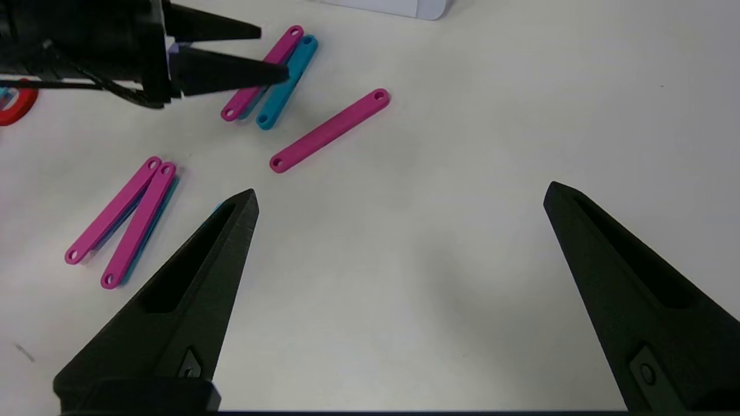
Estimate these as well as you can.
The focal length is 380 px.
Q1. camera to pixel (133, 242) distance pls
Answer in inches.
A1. 13.6

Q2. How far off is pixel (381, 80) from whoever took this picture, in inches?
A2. 14.3

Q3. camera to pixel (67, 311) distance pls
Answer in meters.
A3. 0.348

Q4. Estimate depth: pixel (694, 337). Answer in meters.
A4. 0.069

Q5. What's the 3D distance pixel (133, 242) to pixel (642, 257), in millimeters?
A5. 384

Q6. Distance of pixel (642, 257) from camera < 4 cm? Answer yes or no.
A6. no

